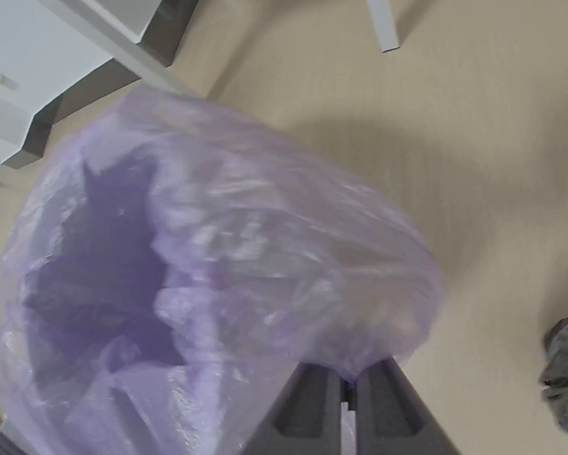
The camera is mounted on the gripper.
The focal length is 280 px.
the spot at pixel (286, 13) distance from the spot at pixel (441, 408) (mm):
643
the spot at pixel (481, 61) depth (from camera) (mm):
257
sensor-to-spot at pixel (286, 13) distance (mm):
432
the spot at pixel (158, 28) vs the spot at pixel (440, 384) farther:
spot at pixel (158, 28)
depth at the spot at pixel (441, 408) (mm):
240
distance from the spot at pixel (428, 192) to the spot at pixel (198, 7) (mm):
729
